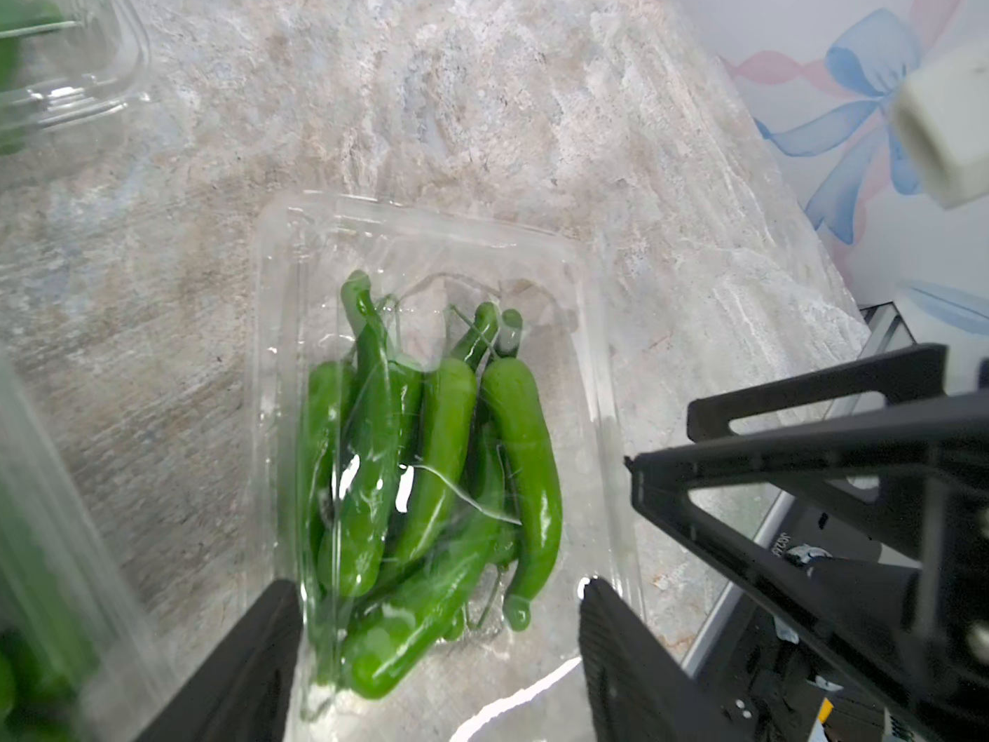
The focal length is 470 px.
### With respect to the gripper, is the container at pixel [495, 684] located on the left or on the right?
right

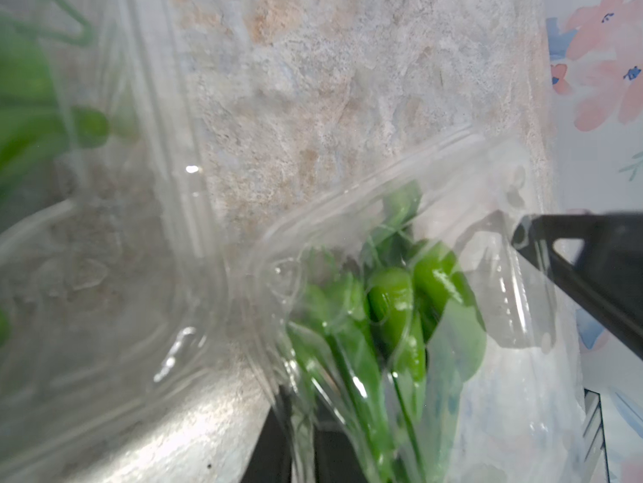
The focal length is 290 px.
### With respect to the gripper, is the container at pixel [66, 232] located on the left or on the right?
left

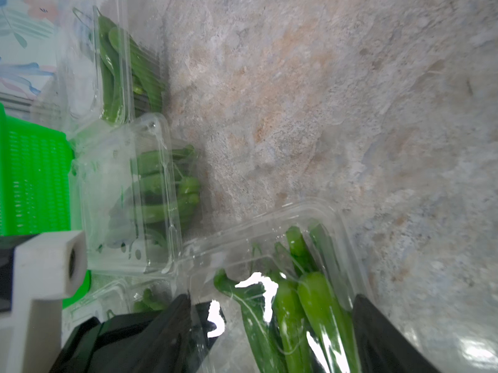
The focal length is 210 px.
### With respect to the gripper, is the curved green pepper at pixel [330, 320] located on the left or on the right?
right

